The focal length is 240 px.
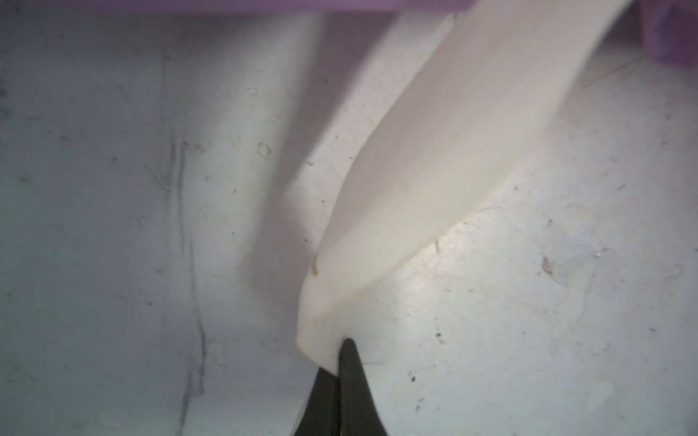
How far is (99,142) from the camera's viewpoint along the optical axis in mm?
81

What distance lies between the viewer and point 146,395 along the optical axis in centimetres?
10.0

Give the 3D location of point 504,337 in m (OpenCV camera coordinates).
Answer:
(0.066, 0.047, 0.100)

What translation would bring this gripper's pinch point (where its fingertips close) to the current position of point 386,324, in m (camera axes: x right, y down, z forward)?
(0.018, -0.010, 0.003)

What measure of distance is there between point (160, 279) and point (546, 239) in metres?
0.145

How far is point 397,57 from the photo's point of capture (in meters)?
0.080

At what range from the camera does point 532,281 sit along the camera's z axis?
0.096m

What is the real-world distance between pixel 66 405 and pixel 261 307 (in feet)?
0.296

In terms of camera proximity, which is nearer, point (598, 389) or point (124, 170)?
point (124, 170)

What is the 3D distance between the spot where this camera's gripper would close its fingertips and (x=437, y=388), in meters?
0.046

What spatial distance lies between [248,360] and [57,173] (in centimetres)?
9.1

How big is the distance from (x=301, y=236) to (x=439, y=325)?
0.064m

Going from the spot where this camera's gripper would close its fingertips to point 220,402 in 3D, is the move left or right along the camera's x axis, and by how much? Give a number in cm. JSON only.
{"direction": "left", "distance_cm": 4.9}

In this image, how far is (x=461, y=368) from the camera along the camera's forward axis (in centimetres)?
10.2

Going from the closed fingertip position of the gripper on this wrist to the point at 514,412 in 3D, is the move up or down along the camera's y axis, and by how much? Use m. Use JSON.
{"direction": "down", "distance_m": 0.030}

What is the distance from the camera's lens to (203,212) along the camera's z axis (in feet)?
0.284

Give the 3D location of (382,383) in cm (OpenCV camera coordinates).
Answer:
(1.7, 6.6, 10.2)

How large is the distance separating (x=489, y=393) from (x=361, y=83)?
12.8 cm

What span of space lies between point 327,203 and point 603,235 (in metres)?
0.106

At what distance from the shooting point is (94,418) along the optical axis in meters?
0.101

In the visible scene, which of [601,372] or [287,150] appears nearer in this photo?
[287,150]

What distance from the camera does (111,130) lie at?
81 millimetres

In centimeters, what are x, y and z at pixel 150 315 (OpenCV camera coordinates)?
(-7.3, 3.6, 9.3)

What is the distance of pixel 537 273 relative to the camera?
96mm

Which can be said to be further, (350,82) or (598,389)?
(598,389)
